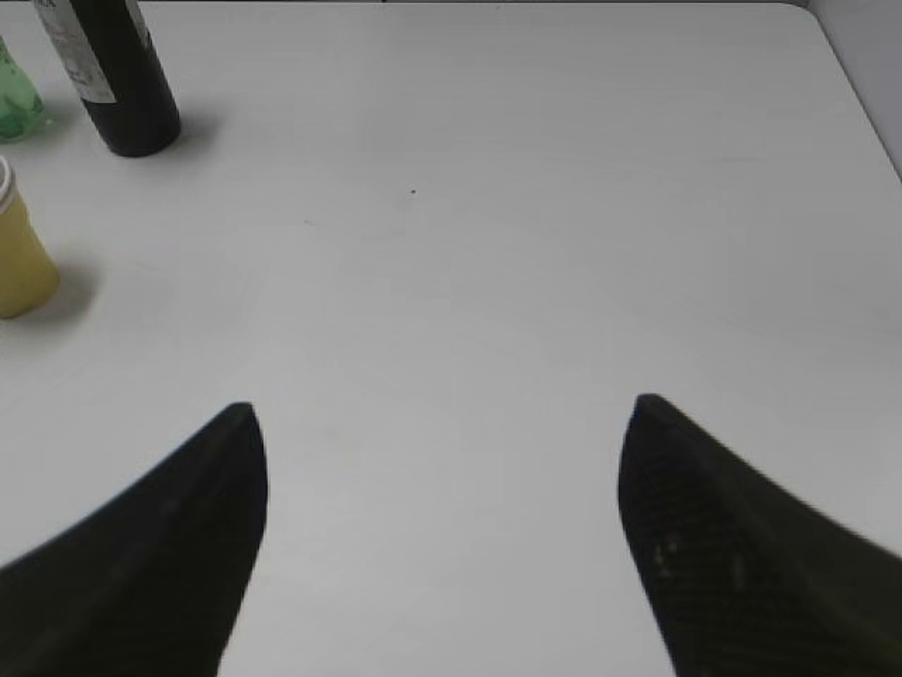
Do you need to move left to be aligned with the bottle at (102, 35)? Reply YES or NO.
YES
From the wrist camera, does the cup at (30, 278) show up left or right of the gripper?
Easy: left.
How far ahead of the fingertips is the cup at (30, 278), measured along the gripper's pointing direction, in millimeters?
It's 294 millimeters.
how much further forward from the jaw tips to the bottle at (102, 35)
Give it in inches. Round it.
It's 15 inches.
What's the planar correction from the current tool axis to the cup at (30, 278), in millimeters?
It's 243 millimeters to the left and 80 millimeters down.
